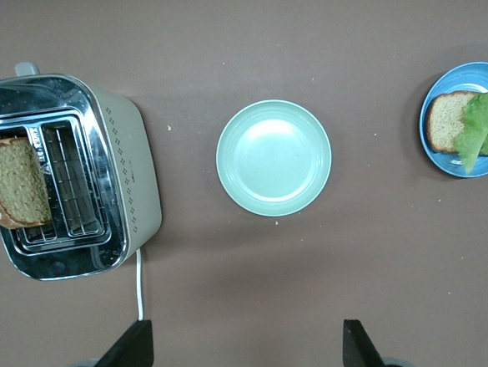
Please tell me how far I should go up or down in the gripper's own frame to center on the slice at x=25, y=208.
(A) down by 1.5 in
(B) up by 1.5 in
B

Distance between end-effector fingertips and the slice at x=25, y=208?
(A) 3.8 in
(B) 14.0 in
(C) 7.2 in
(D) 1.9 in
B

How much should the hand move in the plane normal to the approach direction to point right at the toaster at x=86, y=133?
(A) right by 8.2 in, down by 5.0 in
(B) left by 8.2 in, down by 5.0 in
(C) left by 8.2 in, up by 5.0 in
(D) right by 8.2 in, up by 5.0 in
C

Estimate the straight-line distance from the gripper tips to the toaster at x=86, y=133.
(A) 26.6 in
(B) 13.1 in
B

